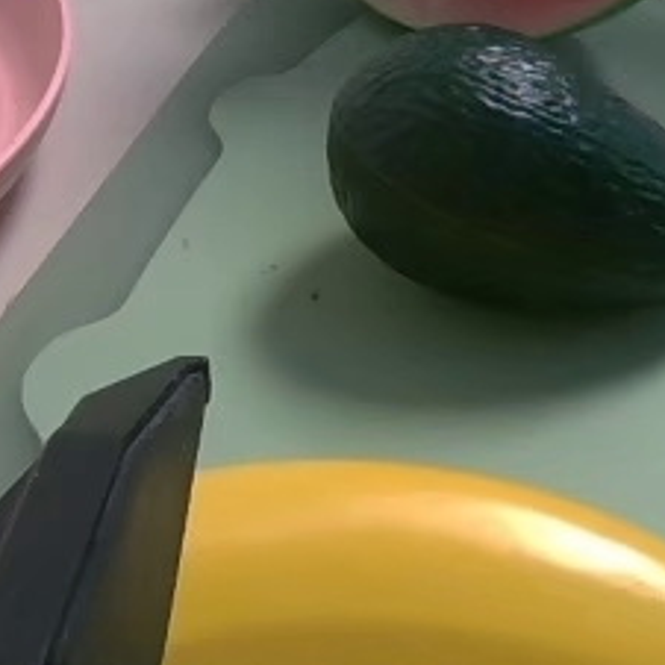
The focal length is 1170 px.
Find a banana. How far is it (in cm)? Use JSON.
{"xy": [401, 575], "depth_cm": 18.1}
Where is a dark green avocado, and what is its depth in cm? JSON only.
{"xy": [492, 172], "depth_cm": 22.9}
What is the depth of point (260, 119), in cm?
30.9
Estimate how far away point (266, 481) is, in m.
0.190
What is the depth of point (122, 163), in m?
0.292
